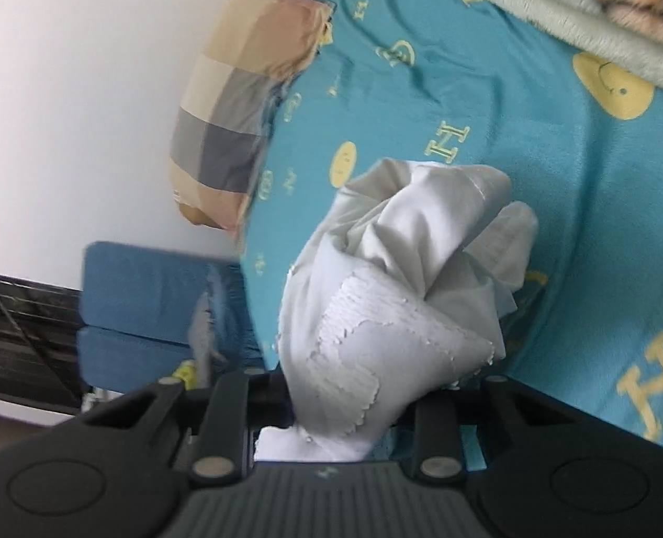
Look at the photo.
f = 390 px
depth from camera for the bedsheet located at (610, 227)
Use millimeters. 191
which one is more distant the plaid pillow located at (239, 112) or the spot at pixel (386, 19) plaid pillow located at (239, 112)
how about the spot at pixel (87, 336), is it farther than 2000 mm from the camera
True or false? false
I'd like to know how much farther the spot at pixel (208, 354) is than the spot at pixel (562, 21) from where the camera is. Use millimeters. 975
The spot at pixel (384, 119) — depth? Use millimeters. 469
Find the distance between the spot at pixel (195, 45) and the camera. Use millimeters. 1058
